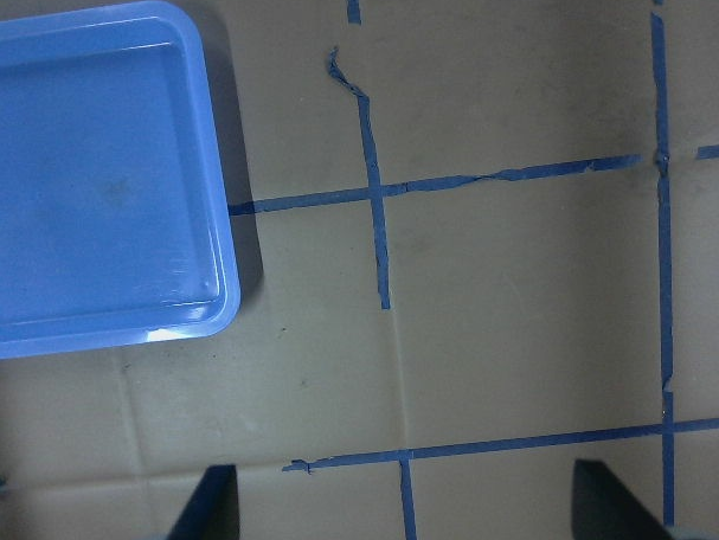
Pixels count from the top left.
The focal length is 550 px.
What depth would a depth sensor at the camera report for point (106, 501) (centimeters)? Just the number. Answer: 51.9
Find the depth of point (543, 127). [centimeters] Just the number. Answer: 44.6
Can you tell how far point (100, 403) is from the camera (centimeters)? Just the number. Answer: 50.1
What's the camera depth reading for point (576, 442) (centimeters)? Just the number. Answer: 49.2
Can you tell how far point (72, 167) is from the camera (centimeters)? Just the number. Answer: 46.5
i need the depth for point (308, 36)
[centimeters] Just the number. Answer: 44.0
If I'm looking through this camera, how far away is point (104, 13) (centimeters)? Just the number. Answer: 41.3
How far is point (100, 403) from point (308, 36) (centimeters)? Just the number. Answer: 37.1
